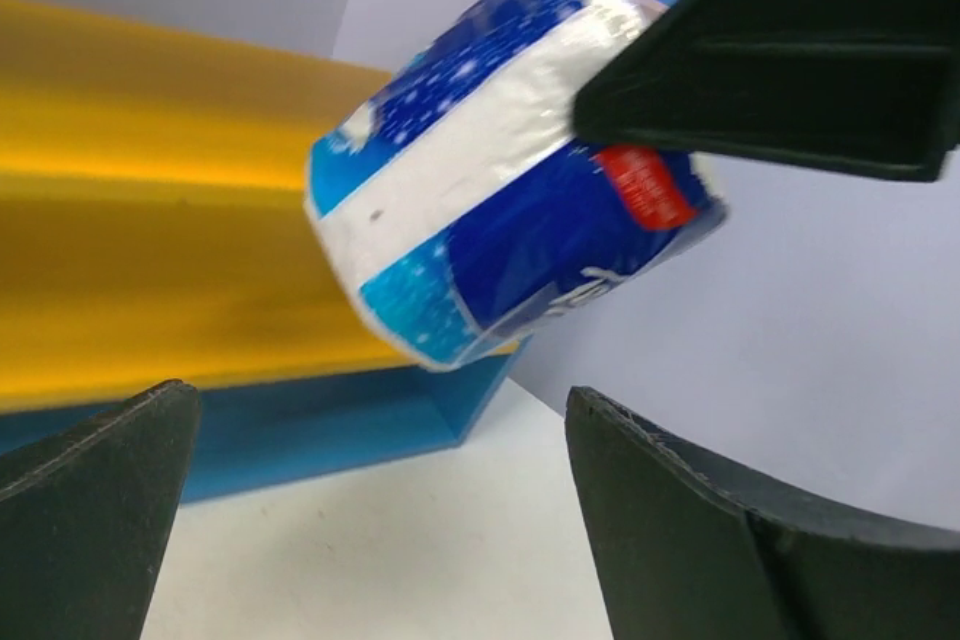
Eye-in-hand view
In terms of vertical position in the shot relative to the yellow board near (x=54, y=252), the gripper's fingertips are further down.
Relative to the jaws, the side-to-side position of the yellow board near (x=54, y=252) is 23 cm to the left.
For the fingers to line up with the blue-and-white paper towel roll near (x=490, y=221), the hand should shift 3 cm to the right.
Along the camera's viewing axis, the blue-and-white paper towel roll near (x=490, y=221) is 18 cm out.
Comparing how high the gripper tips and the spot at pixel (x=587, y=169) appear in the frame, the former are lower.
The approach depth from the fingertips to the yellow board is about 22 cm.
